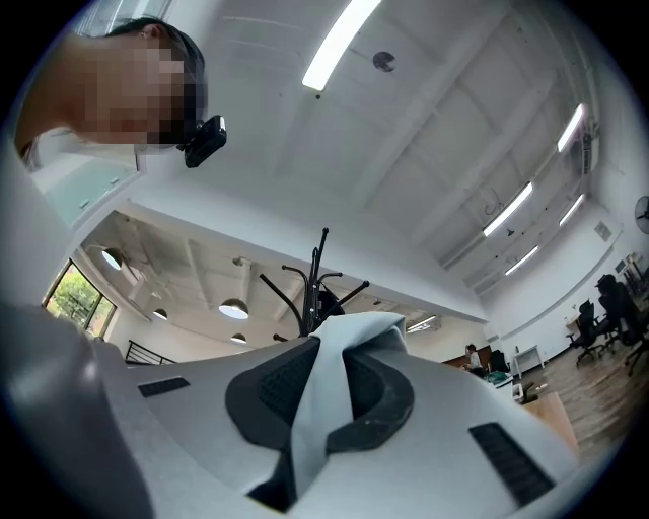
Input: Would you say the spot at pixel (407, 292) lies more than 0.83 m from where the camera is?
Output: yes
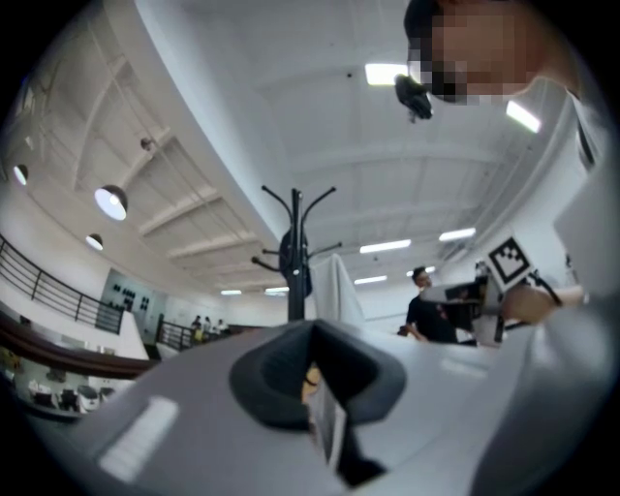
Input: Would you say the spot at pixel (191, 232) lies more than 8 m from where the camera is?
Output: no
